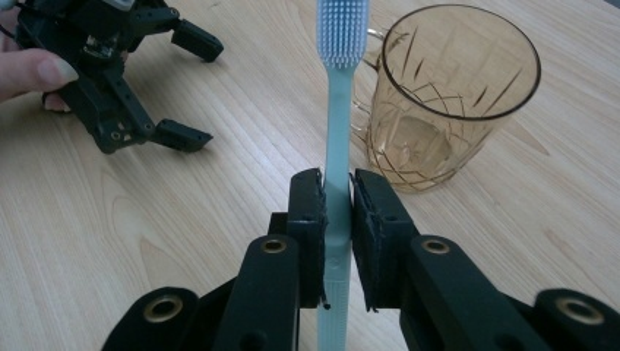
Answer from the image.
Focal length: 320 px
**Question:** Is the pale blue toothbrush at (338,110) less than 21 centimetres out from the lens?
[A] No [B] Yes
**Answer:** [B]

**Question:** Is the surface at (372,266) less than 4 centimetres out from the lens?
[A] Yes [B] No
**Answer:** [B]

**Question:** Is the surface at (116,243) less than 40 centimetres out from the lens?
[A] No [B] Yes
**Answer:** [B]

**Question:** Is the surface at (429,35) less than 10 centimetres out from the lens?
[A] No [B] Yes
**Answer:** [A]

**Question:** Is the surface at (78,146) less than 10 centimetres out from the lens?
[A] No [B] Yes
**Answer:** [A]

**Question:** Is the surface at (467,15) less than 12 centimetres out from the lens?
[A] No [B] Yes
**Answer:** [A]

